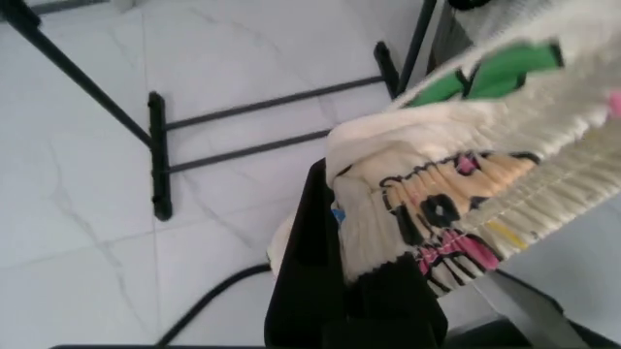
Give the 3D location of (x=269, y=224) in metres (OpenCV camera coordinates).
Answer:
(-0.101, 0.125, 0.820)

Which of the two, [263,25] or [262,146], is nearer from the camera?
[262,146]

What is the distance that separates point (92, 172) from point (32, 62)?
516 millimetres

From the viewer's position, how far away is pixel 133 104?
987 millimetres

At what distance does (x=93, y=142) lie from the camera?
3.075 feet

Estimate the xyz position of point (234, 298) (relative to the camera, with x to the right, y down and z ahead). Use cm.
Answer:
(-17.7, 29.3, 75.5)

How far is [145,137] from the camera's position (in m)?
0.819

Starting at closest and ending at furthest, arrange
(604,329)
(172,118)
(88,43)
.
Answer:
(604,329) → (172,118) → (88,43)

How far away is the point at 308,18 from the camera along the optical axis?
1.090 meters

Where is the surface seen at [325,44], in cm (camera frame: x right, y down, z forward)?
(5.7, -43.8, 104.5)

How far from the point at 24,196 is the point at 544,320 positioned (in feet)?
4.076

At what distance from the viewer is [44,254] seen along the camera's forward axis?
815 millimetres

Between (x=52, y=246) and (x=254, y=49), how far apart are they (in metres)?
0.813

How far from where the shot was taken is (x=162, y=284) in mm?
774

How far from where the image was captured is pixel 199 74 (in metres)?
1.021

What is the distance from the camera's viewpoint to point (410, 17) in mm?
1073

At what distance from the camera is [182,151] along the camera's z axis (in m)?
0.912

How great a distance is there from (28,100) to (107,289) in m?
0.698

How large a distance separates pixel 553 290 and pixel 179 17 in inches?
54.34

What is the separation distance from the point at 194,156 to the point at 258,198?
23.2cm

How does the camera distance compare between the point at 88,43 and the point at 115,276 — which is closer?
the point at 115,276

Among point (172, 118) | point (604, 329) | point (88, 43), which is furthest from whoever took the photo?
point (88, 43)

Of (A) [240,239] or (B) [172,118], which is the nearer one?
(A) [240,239]
